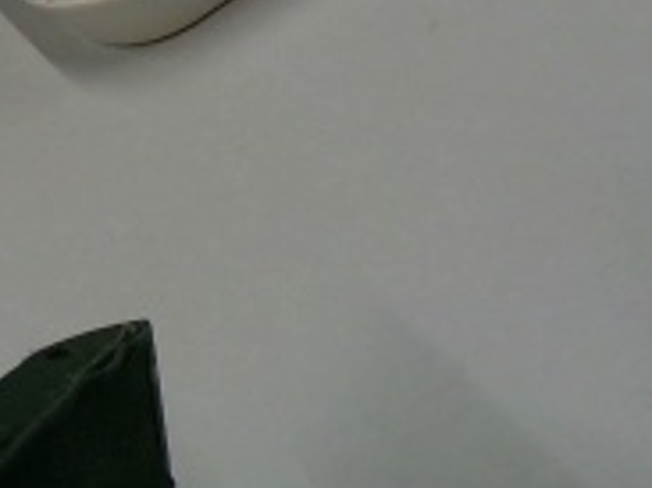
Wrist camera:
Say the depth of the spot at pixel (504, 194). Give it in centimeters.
14.1 centimeters

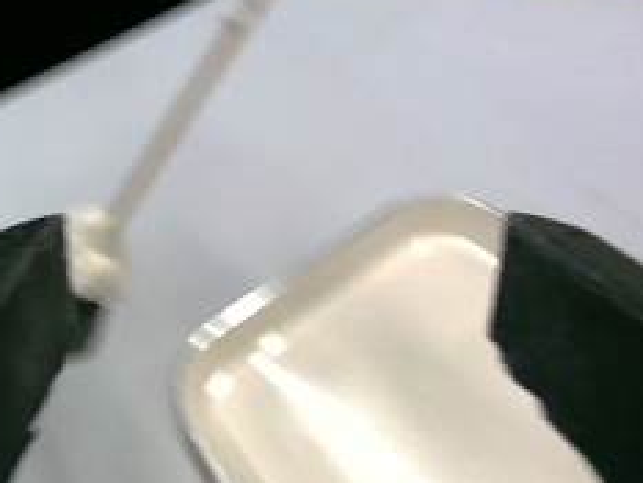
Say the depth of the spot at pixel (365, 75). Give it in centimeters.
38.2 centimeters

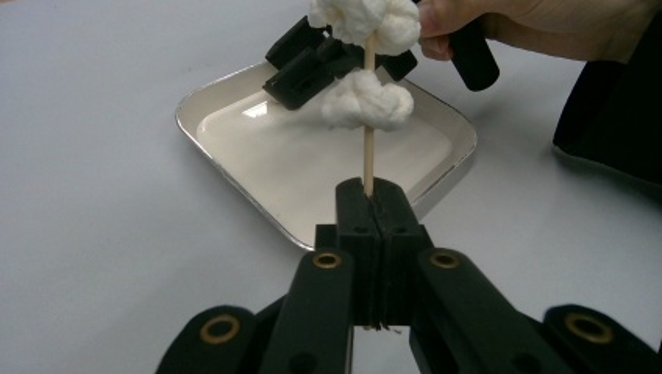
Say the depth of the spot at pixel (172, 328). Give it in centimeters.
14.5 centimeters

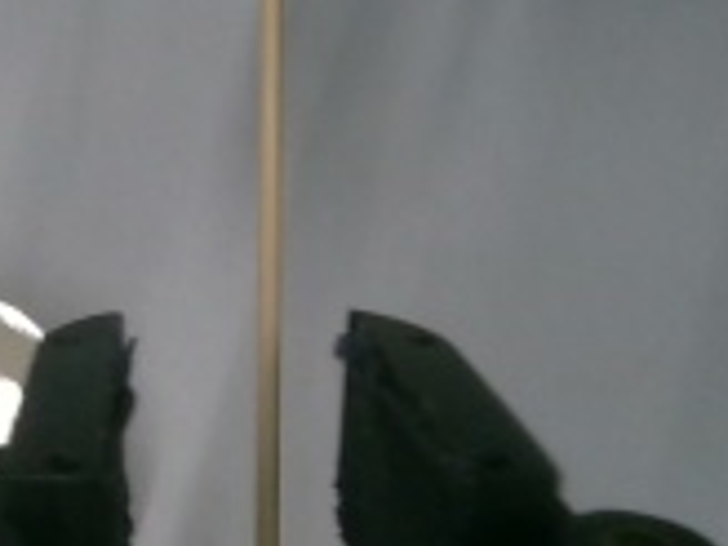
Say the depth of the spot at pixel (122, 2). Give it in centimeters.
18.3 centimeters

